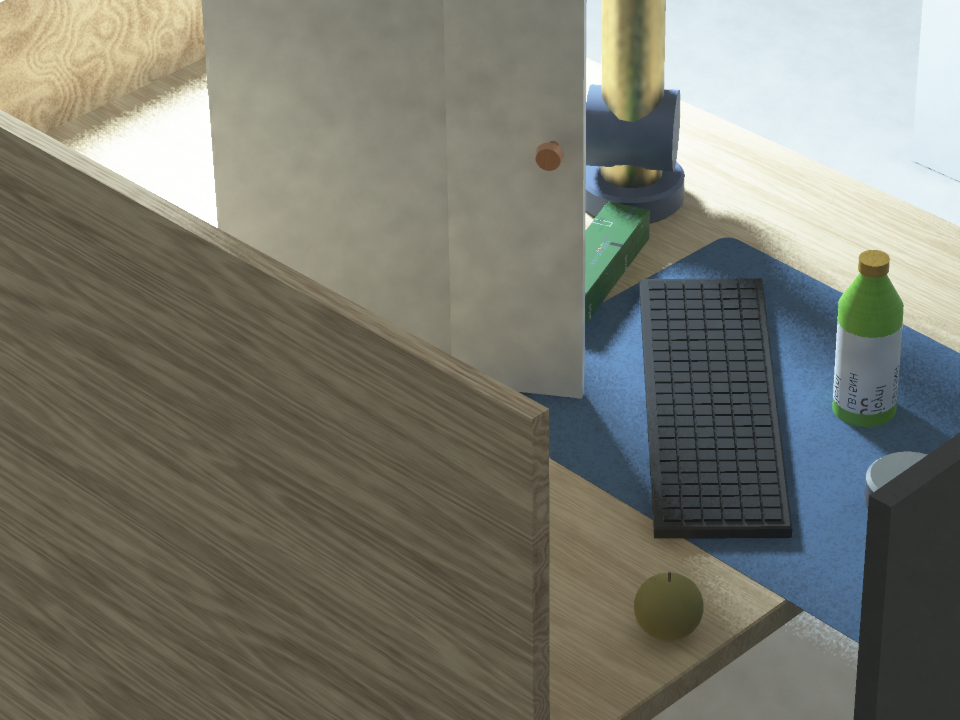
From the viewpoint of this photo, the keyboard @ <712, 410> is 3.13 metres away.
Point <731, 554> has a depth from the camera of 2.96 metres.
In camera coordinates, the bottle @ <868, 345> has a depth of 3.07 metres.
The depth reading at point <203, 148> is 3.59 metres.
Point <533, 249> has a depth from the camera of 3.08 metres.
